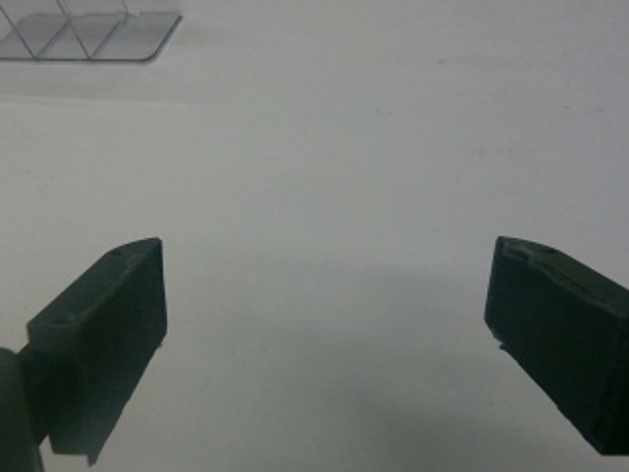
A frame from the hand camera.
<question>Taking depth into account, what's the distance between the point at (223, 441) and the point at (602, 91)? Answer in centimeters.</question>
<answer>23.3 centimeters</answer>
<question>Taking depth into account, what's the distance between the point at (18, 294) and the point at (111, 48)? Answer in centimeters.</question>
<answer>18.1 centimeters</answer>
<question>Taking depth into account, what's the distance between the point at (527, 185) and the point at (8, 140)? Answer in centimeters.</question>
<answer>26.2 centimeters</answer>
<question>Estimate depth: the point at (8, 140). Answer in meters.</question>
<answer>0.222 meters</answer>
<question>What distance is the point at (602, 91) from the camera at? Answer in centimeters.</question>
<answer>21.7 centimeters</answer>
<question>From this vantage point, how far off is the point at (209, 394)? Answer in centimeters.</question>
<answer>14.0 centimeters</answer>
